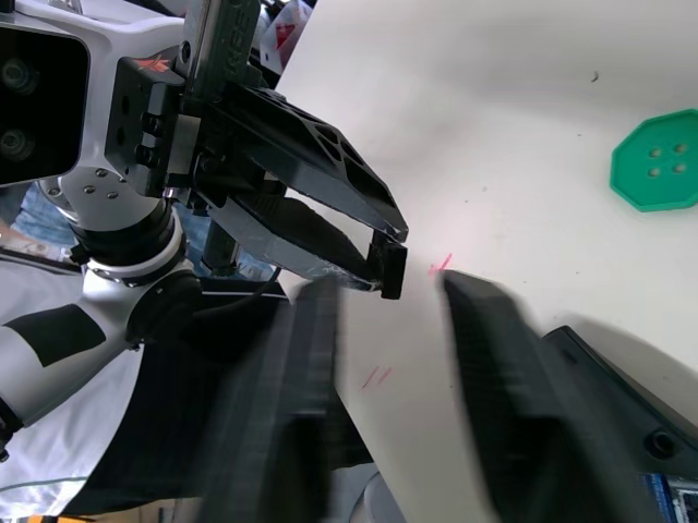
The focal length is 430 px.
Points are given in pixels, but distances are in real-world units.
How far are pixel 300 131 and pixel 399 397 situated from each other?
0.677 feet

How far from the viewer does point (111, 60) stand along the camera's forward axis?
13.4 cm

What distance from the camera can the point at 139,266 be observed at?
0.291m

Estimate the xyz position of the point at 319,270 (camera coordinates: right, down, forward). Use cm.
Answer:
(-0.8, 0.3, 11.0)

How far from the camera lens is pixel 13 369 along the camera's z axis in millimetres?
274

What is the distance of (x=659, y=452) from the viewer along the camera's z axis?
0.144 metres

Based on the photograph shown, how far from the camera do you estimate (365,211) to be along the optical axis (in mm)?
106

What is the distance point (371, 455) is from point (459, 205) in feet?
0.578

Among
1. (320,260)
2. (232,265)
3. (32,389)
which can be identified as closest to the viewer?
(320,260)

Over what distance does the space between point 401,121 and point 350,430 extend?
0.813 feet

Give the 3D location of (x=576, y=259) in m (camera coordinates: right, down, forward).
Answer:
(0.113, 0.001, 0.211)

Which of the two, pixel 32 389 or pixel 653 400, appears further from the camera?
pixel 32 389

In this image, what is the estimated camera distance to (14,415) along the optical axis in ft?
0.895

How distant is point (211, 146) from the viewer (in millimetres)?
132

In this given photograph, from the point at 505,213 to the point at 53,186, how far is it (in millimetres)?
246

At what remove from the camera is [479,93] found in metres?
0.296

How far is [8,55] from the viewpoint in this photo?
106 mm

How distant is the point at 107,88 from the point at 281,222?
0.075 metres

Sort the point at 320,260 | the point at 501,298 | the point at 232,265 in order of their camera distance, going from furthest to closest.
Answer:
the point at 232,265 → the point at 320,260 → the point at 501,298

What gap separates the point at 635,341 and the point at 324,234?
150mm

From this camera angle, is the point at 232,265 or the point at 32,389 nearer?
the point at 232,265

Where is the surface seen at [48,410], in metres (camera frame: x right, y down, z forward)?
(-0.217, 0.110, 0.303)
